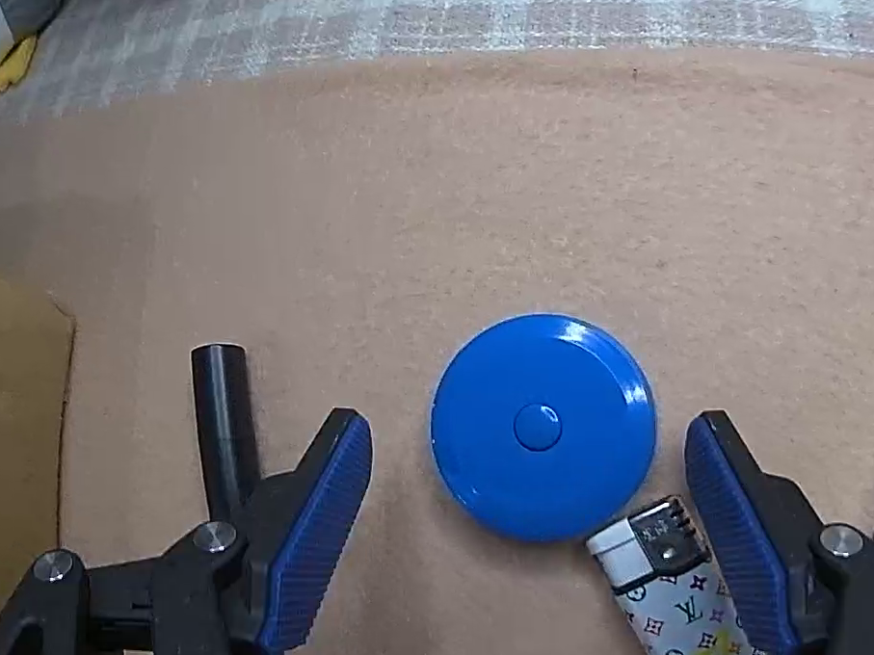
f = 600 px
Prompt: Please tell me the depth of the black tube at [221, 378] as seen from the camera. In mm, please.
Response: 147 millimetres

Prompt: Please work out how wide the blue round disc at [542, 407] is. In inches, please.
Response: 2.0 inches

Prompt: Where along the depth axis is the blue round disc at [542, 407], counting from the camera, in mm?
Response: 126 millimetres

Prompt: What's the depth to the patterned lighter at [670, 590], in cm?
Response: 11.2 centimetres

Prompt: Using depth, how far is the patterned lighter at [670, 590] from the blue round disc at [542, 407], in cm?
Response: 5.0 centimetres

